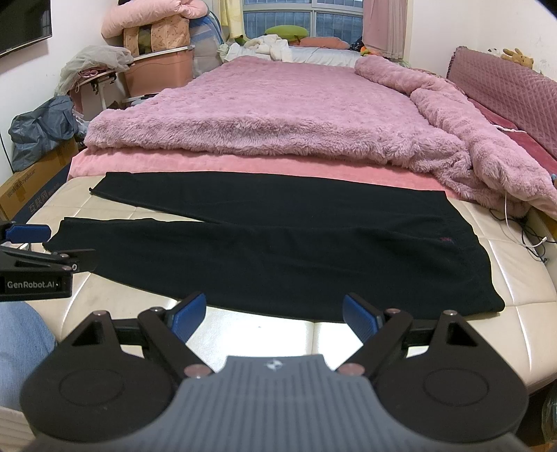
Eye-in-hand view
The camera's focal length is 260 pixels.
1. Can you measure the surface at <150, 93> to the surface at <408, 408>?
About 231.1 centimetres.
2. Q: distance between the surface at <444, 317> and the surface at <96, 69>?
About 190.7 centimetres.
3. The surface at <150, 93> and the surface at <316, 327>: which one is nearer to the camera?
The surface at <316, 327>.
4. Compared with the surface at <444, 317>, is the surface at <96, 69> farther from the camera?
Yes.
